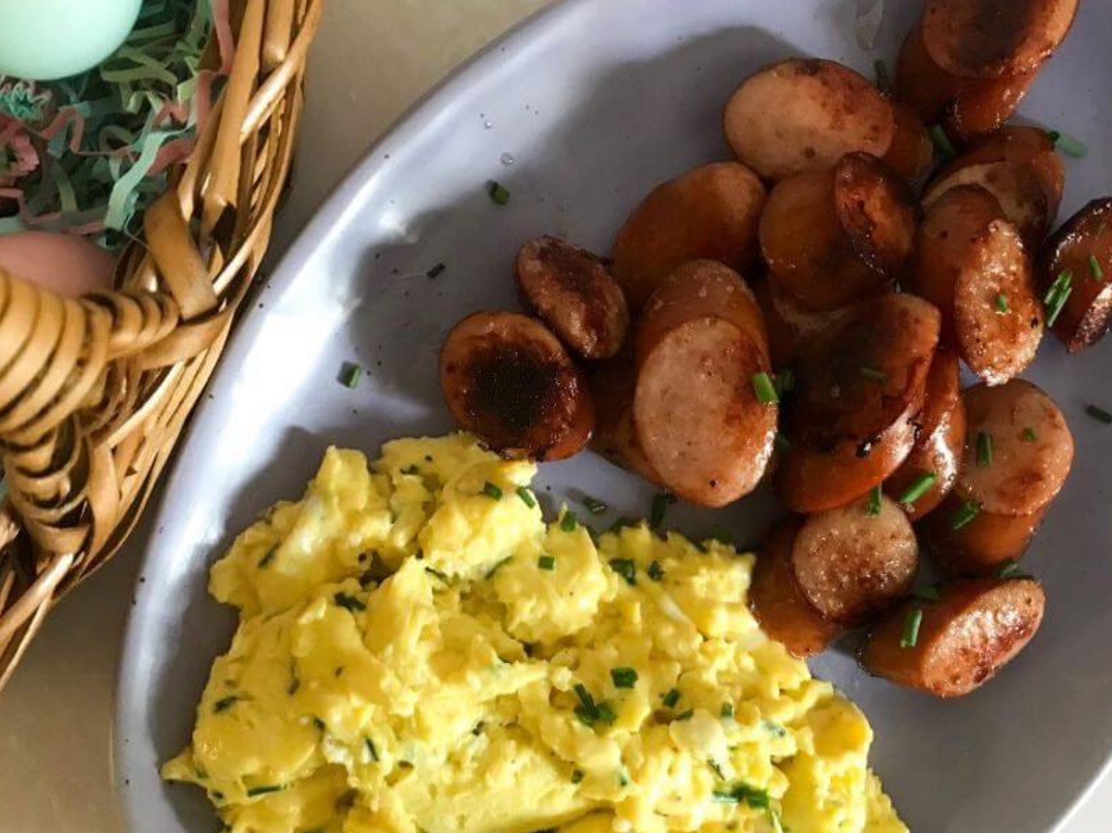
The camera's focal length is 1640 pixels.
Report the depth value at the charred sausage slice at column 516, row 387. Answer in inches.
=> about 11.8 inches
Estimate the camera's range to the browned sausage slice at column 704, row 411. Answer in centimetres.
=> about 30.1 centimetres
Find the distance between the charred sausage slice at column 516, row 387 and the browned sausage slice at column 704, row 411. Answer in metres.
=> about 0.035 metres
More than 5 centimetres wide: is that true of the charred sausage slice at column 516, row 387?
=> no
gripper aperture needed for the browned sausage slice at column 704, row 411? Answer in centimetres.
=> about 2.6 centimetres
